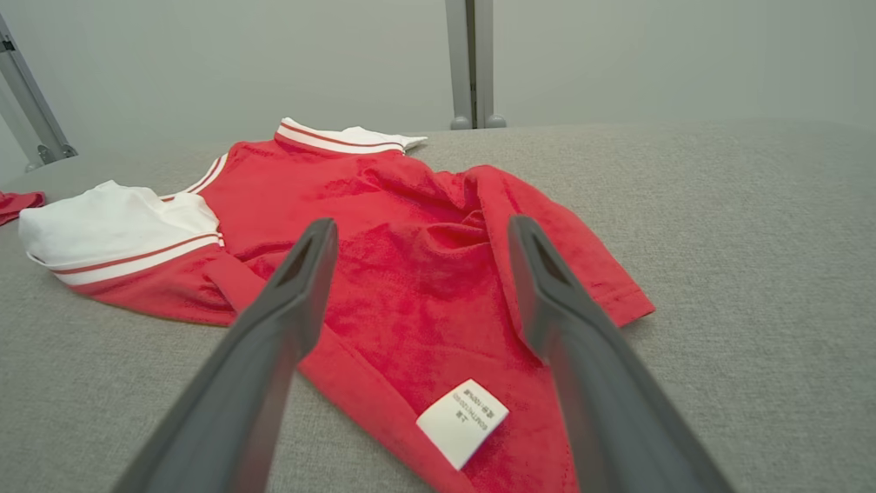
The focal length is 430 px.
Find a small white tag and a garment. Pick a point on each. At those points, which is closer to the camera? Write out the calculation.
Small white tag: pixel (462, 416), depth ≈ 18.0 cm
Garment: pixel (424, 323), depth ≈ 23.7 cm
Compare the depths: 18.0 < 23.7
Closer: small white tag
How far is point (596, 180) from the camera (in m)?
0.357
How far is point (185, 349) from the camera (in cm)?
25.8
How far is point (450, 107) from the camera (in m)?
0.865
